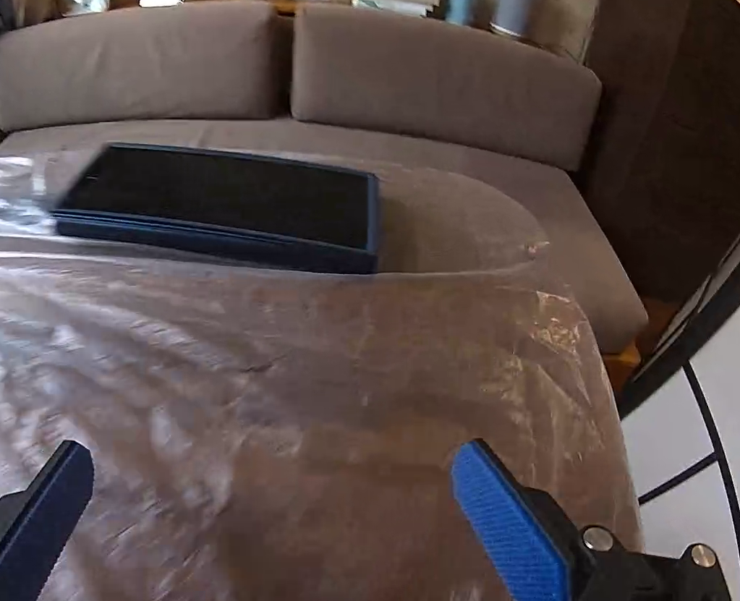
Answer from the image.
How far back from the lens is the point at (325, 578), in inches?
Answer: 4.4
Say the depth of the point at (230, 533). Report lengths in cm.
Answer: 11.4
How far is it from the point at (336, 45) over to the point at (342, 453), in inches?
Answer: 45.5
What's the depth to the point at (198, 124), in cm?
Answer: 111.8
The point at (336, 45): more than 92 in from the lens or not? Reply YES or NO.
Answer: NO
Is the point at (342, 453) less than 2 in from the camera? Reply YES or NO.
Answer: NO
